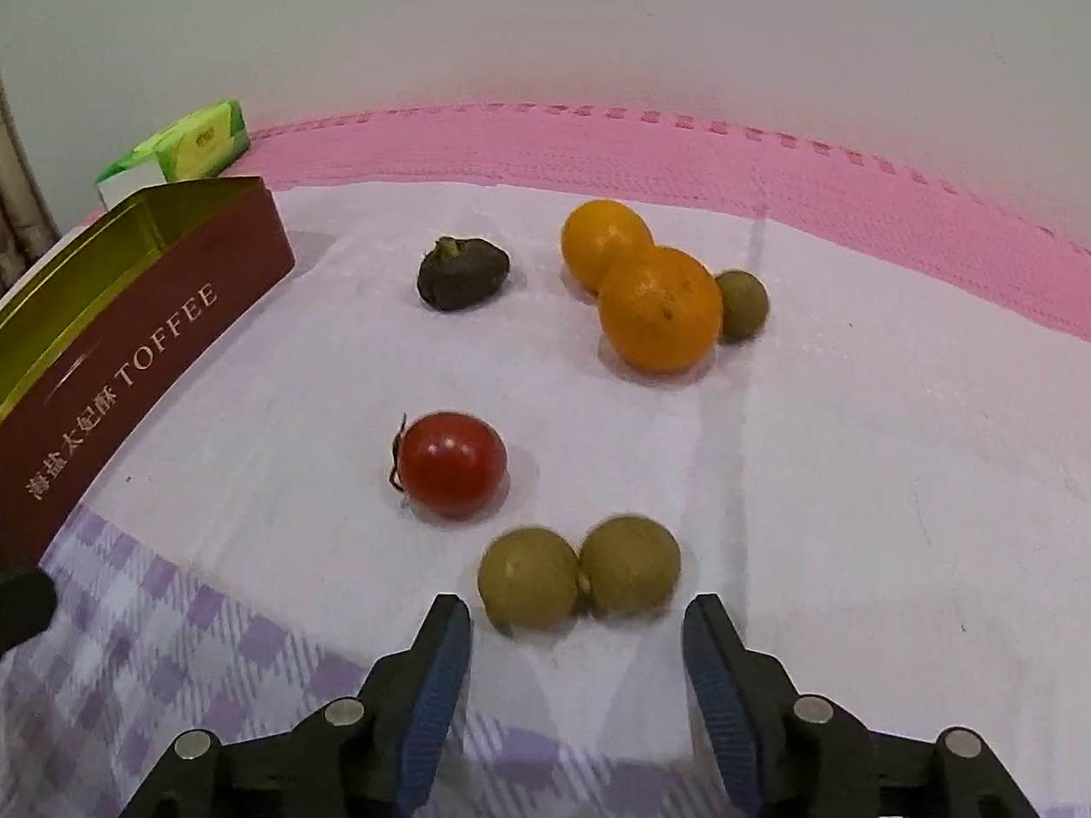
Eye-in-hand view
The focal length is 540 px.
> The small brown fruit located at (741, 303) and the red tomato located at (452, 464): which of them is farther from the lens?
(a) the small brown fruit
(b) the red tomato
(a)
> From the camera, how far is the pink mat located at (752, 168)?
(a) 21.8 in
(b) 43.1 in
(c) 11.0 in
(c)
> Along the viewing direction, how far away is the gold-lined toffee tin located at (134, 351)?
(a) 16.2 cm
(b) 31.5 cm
(a)
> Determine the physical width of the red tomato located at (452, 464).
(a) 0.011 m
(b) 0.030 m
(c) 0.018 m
(b)
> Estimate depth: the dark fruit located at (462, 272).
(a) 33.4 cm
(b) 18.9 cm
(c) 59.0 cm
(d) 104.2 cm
(b)
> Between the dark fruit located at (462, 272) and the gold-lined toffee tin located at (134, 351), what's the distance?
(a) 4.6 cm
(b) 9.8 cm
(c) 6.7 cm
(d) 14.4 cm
(d)
